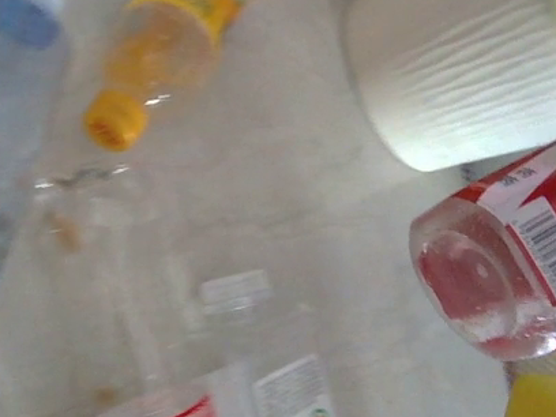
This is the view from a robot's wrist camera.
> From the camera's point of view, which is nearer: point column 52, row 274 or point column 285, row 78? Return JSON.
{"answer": "point column 52, row 274"}
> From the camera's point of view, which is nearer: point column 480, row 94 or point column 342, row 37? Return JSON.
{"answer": "point column 480, row 94"}
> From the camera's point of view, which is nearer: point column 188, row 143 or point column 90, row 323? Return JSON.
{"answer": "point column 90, row 323"}
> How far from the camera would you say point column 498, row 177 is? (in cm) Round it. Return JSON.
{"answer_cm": 21}
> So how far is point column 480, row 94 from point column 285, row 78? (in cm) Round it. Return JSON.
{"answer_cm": 17}
